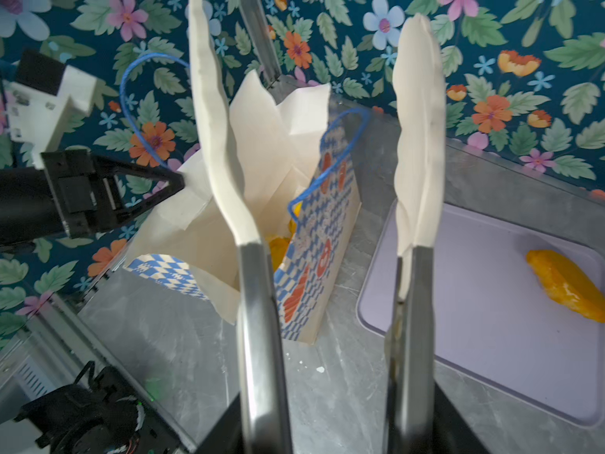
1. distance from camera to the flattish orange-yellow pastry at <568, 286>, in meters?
Its depth is about 0.399 m.
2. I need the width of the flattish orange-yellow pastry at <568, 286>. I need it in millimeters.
I'd say 64 mm.
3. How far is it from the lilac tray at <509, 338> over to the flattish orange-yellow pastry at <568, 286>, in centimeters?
Estimated: 11.5 cm.
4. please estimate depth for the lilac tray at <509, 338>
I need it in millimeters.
Approximately 428 mm.
